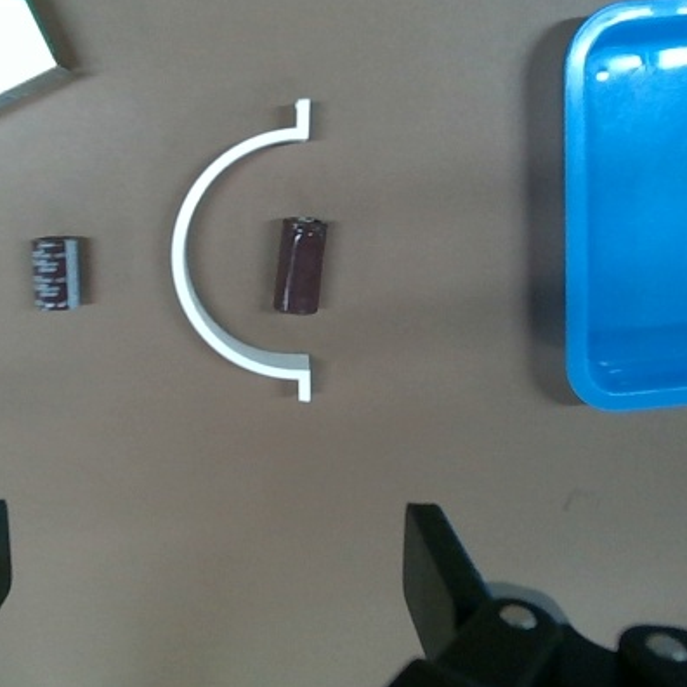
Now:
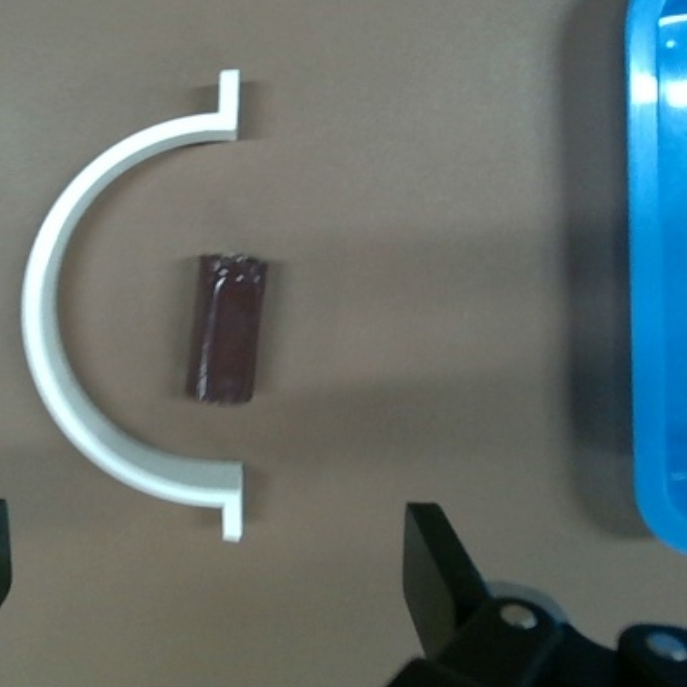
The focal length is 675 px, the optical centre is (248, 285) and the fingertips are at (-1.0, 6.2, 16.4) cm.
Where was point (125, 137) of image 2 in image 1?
[235, 144]
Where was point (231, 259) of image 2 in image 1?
[304, 221]
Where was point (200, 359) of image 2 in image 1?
[284, 287]
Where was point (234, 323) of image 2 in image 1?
[306, 263]
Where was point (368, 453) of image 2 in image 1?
[392, 347]
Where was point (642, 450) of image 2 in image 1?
[572, 347]
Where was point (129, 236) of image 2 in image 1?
[234, 206]
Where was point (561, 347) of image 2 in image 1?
[522, 276]
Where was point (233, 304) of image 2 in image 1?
[306, 251]
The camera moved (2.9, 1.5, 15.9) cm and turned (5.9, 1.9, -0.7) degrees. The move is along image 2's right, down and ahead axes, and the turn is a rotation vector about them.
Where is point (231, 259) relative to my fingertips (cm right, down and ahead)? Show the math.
Match in image 1: (304, 221)
Lens distortion: small
Without the rotation = (304, 221) rotated by (-5.9, -1.9, 0.7) degrees = (282, 291)
Shift in x = 282 - 231 = 51 px
Pixels from centre = 282 - 248 = 34 px
Depth = (focal length · move right - pixels from centre · move ahead) / shift = (675 · 2.9 - 34 · 15.9) / 51 = (1957.5 - 540.6) / 51 = 1416.9 / 51 = 27.8 cm
Right of the camera = (x - centre x) · depth / focal length = (231 - 248) · 27.8 / 675 = -0.7 cm
Down from the camera = (y - centre y) · depth / focal length = (259 - 285) · 27.8 / 675 = -1.1 cm
Offset = (right, down, depth) - fingertips = (-0.7, -1.1, 27.8) - (-1.0, 6.2, 16.4) = (0.3, -7.3, 11.4) cm
Between the fingers? no
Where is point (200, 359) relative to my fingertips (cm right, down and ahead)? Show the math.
Match in image 1: (284, 287)
Lens distortion: small
Without the rotation = (284, 287) rotated by (-5.9, -1.9, 0.7) degrees = (261, 357)
Shift in x = 261 - 200 = 61 px
Pixels from centre = 261 - 248 = 13 px
Depth = (focal length · move right - pixels from centre · move ahead) / shift = (675 · 2.9 - 13 · 15.9) / 61 = (1957.5 - 206.7) / 61 = 1750.8 / 61 = 28.7 cm
Right of the camera = (x - centre x) · depth / focal length = (200 - 248) · 28.7 / 675 = -2.0 cm
Down from the camera = (y - centre y) · depth / focal length = (359 - 285) · 28.7 / 675 = 3.1 cm
Offset = (right, down, depth) - fingertips = (-2.0, 3.1, 28.7) - (-1.0, 6.2, 16.4) = (-1.0, -3.1, 12.3) cm
Between the fingers? no
